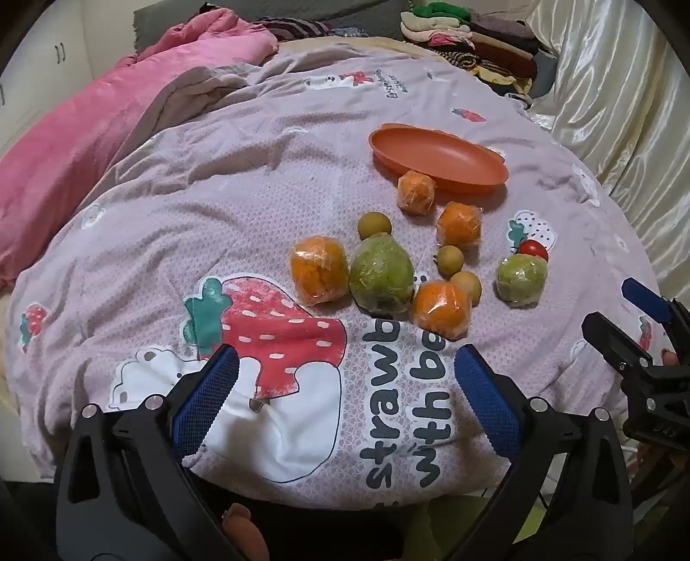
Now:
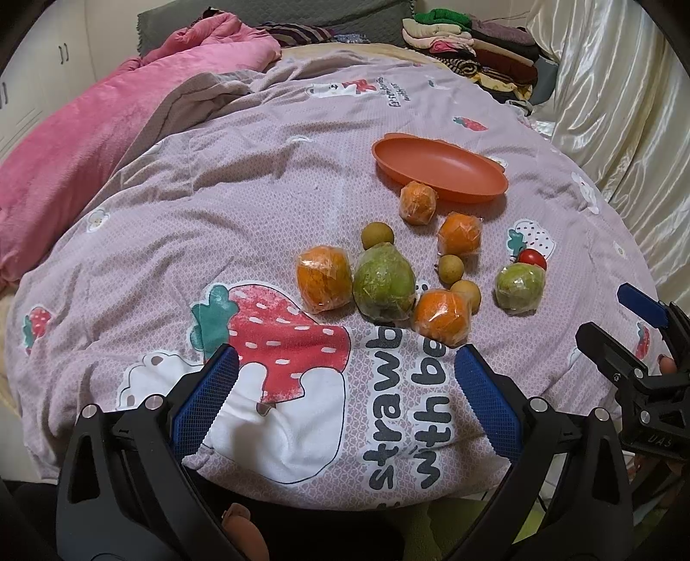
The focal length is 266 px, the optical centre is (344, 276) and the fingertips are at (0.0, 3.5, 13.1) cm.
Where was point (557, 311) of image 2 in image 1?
[560, 304]
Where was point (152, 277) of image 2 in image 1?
[146, 271]
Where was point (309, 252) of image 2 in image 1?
[304, 243]
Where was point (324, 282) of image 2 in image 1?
[319, 273]
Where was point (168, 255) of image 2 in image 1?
[162, 249]
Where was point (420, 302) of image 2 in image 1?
[418, 293]
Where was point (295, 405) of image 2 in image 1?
[289, 401]
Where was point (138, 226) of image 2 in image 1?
[133, 221]
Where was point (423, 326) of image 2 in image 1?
[422, 319]
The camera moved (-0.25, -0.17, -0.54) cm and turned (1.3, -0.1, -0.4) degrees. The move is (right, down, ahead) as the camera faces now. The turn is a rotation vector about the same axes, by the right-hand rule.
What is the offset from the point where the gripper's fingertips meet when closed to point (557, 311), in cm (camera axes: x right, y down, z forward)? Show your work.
In image 1: (560, 304)
Lens distortion: too large to triangulate
Estimated depth: about 17.9 cm
Right of the camera: about 19.0 cm
Down from the camera: about 3.1 cm
From the fingertips = (right, down, depth) - fingertips = (19.0, 3.1, 17.9) - (0.0, 3.5, 13.1) = (19.0, -0.4, 4.8) cm
Between the fingers? no
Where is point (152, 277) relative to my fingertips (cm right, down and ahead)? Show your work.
In image 1: (146, 271)
Lens distortion: too large to triangulate
Estimated depth: about 16.8 cm
Right of the camera: about -14.9 cm
Down from the camera: about 0.1 cm
From the fingertips = (right, down, depth) - fingertips = (-14.9, 0.1, 16.8) - (0.0, 3.5, 13.1) = (-14.9, -3.4, 3.7) cm
Between the fingers? no
